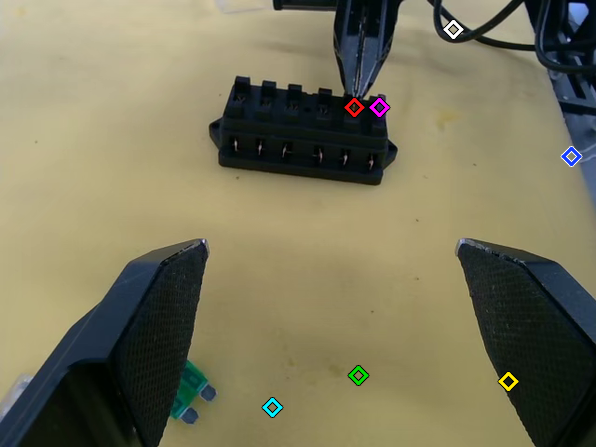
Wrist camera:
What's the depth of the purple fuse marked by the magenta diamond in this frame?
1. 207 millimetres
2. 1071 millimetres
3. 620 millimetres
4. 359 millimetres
1.
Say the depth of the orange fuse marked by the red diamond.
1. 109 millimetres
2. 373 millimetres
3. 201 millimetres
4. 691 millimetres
3.
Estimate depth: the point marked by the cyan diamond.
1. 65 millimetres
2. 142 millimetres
2.
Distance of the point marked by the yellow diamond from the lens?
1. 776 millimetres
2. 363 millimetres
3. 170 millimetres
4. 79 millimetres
4.
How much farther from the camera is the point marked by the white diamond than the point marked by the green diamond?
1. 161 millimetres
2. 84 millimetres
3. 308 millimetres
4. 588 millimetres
1.
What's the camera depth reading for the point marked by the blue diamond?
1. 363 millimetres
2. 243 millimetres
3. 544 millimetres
2.
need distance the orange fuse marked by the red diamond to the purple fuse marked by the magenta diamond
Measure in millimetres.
16 millimetres
